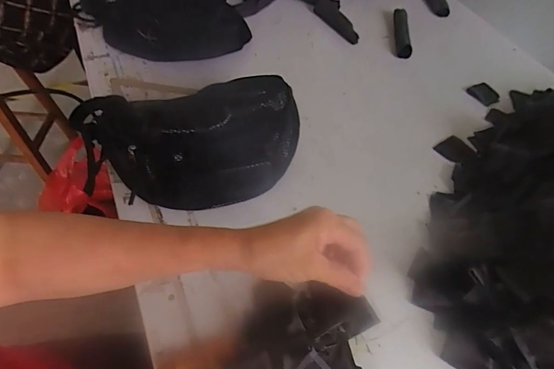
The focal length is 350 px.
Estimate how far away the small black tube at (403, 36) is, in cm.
74.7
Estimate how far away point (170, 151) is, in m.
0.41
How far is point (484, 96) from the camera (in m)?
0.66
